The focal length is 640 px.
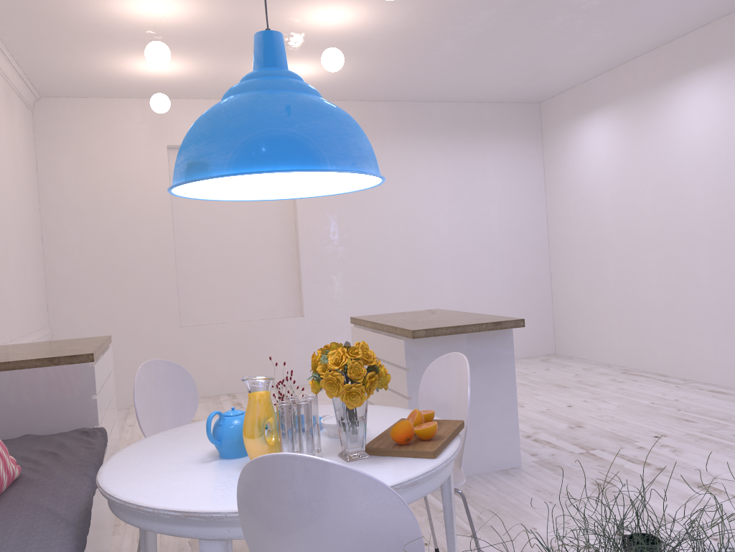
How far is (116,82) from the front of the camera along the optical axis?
18.3ft

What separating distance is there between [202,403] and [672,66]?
5.16m

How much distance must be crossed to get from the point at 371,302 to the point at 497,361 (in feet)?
10.9

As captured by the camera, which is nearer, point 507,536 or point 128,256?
point 507,536

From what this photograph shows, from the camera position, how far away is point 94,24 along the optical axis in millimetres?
4289

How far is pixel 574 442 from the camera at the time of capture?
397 centimetres

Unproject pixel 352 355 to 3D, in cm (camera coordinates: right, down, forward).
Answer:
(-4, 22, 180)

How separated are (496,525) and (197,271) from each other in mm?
4387

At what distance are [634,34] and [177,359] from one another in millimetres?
5009

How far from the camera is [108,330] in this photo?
601 cm

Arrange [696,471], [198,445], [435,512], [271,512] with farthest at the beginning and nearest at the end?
[696,471], [435,512], [198,445], [271,512]

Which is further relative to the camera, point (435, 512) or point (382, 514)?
point (435, 512)

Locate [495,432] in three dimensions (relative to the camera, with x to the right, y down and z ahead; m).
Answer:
(0.71, 0.87, 3.54)

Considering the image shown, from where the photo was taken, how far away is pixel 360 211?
6.76 meters

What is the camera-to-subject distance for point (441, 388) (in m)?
2.46

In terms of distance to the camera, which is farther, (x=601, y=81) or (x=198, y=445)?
(x=601, y=81)

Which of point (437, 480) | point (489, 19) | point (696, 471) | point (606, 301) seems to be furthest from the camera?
point (606, 301)

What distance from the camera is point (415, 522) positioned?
1179 millimetres

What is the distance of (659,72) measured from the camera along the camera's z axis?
5.62 m

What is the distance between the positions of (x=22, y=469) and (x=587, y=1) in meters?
4.43

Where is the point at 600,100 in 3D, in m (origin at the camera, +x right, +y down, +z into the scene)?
(2.34, -1.76, 6.40)

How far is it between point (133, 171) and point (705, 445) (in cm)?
522

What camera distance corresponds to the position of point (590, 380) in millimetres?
5808
